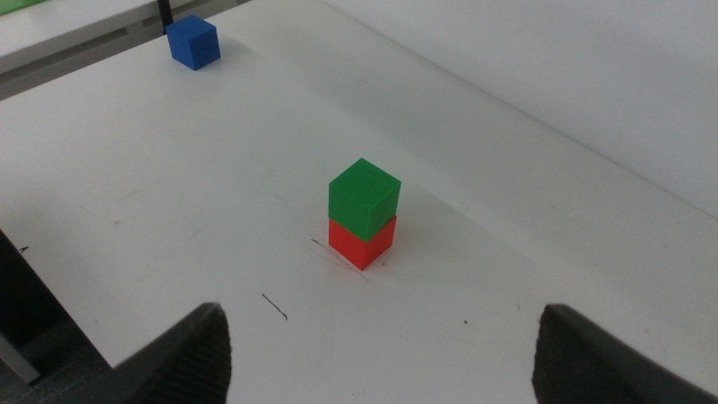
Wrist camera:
Seen from the wrist camera, is moving the blue cube seen at (191, 33) toward the green cube seen at (365, 189) a move to the right or to the left? Right.
Seen from the camera, does the blue cube seen at (191, 33) have to move closer or farther to get over to the green cube seen at (365, 189)? Closer.
Would the green cube seen at (365, 189) turn out narrow enough for fingers spreading to 2.8cm? (Y/N) N.
